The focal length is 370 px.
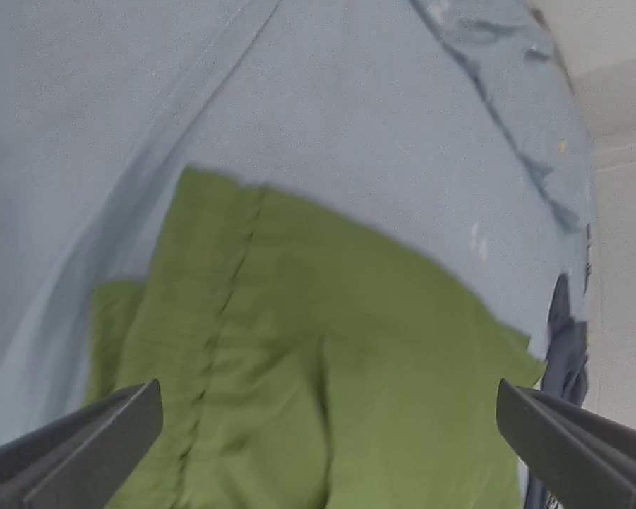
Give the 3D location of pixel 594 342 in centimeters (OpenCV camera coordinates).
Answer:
(74.8, 25.8, 84.6)

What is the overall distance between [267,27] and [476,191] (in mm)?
297

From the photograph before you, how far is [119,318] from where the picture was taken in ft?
0.428

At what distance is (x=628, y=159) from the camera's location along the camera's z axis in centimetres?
94.6

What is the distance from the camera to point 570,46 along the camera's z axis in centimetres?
118.7

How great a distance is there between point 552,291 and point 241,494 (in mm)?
654

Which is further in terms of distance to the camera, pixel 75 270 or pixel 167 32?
pixel 167 32

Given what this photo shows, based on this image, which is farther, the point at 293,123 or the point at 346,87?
the point at 346,87

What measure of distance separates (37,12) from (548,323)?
728mm

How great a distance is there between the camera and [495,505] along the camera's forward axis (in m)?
0.346

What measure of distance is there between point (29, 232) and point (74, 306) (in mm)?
33

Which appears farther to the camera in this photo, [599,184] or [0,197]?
[599,184]

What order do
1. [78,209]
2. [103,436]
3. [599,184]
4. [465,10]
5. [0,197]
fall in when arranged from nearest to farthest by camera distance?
[103,436] < [0,197] < [78,209] < [465,10] < [599,184]

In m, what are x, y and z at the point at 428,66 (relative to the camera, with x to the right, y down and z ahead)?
(0.118, -0.199, 0.348)

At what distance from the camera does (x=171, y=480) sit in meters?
0.120

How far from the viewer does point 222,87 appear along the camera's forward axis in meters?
0.180

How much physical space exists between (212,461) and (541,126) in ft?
2.068

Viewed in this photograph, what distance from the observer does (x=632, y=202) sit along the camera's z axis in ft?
2.940

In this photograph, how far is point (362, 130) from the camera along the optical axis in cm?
25.9

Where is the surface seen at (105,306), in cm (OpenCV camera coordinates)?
(-8.1, 2.1, 12.9)

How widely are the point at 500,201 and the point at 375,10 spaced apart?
11.56 inches

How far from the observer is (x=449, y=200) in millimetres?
344

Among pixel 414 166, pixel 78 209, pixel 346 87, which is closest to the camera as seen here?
pixel 78 209
